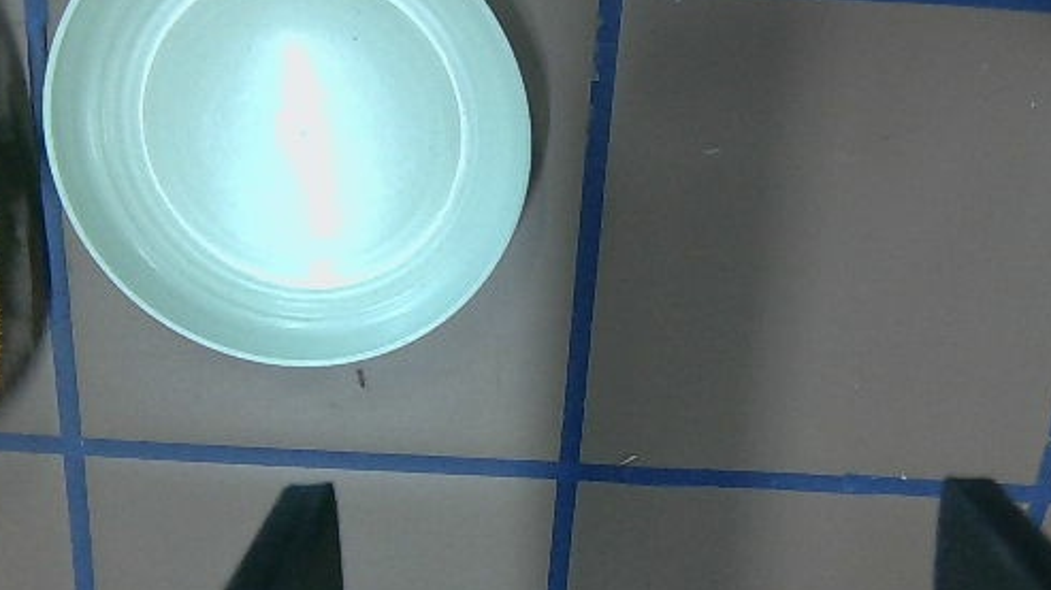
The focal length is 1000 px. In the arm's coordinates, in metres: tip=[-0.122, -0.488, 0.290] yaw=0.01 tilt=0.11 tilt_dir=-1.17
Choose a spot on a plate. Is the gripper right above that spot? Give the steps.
Plate: at (284, 122)
Spot straight below the gripper: (578, 149)
Offset right in the picture ≈ -0.125 m
Offset up in the picture ≈ 0.017 m
Picture right, in the arm's axes = (cos(yaw), sin(yaw)) = (cos(0.01), sin(0.01)) = (1.000, 0.010)
Picture up, in the arm's axes = (-sin(yaw), cos(yaw)) = (-0.010, 1.000)
Move = offset right × picture right + offset up × picture up = -0.125 × (1.000, 0.010) + 0.017 × (-0.010, 1.000) = (-0.125, 0.016) m
Goal = tip + move = (-0.122, -0.488) + (-0.125, 0.016) = (-0.247, -0.472) m
Length of the move = √((-0.125)² + 0.016²) = 0.126 m
Lined up (within 0.02 m)? 0.126 ≥ 0.02, so no
